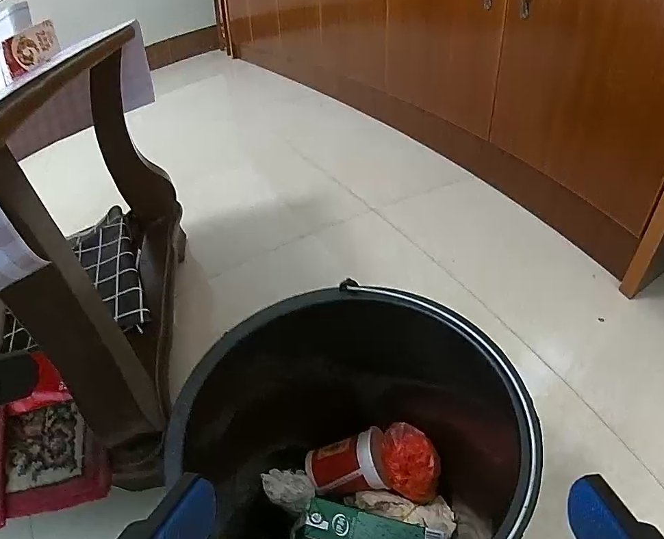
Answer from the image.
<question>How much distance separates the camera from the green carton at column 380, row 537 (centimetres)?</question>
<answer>30 centimetres.</answer>
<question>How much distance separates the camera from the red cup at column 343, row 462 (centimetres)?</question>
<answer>39 centimetres.</answer>
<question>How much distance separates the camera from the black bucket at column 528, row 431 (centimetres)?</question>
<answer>22 centimetres.</answer>
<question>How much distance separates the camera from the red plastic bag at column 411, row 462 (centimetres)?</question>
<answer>35 centimetres.</answer>
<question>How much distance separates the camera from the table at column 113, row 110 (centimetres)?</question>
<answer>59 centimetres.</answer>
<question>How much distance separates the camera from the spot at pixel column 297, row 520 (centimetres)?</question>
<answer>36 centimetres.</answer>
